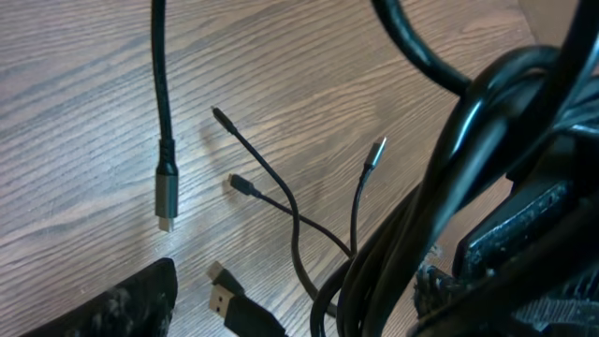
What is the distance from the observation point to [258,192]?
0.32m

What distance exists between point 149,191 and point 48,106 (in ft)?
0.34

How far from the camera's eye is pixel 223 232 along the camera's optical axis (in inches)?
11.61

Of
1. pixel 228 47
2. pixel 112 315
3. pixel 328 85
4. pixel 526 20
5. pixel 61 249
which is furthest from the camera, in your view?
pixel 526 20

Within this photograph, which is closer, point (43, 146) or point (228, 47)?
point (43, 146)

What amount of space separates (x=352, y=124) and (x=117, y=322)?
35.5 centimetres

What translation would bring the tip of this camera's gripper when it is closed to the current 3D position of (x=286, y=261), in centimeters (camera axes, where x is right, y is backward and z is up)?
(-1.3, -22.5, -6.4)

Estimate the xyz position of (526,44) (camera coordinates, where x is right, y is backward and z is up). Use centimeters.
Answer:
(48.7, -64.9, 26.9)

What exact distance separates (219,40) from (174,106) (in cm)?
9.0

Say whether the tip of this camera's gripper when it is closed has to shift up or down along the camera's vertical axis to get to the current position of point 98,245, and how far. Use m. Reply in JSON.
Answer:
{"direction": "down", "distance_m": 0.029}

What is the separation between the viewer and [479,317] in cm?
6.4

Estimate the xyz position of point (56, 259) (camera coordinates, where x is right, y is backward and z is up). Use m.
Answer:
(-0.189, -0.233, -0.070)

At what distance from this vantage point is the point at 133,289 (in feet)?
0.23

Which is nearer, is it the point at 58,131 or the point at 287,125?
the point at 58,131

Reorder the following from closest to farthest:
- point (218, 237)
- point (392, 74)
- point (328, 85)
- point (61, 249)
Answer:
point (61, 249) → point (218, 237) → point (328, 85) → point (392, 74)

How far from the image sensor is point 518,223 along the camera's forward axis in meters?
0.09

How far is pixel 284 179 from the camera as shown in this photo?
33.4 centimetres

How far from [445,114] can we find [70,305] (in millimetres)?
517

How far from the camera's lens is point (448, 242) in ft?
1.43

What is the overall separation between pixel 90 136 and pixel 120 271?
4.58 inches

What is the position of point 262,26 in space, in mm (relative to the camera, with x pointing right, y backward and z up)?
(-44, -351, 165)

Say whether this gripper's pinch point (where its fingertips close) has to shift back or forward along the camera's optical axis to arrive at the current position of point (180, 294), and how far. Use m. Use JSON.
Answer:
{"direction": "forward", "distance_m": 0.174}

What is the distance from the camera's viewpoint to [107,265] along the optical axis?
0.25 m

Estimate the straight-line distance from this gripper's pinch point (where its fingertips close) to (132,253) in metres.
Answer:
0.22

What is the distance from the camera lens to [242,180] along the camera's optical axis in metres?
0.31

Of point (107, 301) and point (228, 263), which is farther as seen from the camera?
point (228, 263)
